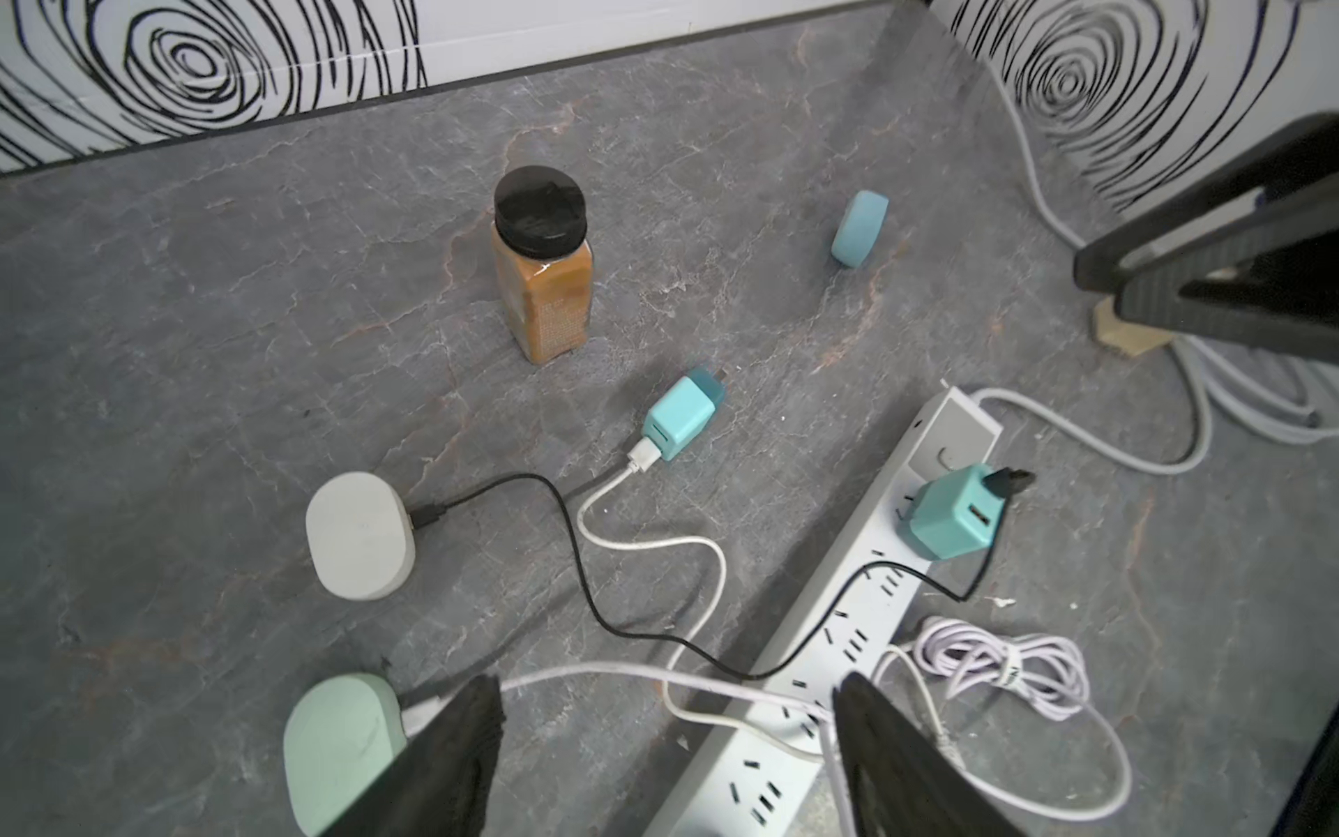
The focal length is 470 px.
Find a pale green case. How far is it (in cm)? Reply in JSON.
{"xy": [341, 746], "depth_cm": 19.9}
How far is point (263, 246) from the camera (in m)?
0.297
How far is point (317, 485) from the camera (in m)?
0.255
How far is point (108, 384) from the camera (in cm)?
25.3
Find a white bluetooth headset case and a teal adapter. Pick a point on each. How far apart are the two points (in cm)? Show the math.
White bluetooth headset case: pixel (360, 535), depth: about 22.7 cm
Teal adapter: pixel (950, 518), depth: about 24.0 cm
Difference across the image: about 29.4 cm
Depth difference = 24.0 - 22.7 = 1.3 cm
Total distance = sqrt(difference across the image^2 + depth difference^2) = sqrt(29.4^2 + 1.3^2) = 29.4 cm
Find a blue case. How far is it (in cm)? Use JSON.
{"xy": [858, 229], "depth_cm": 36.1}
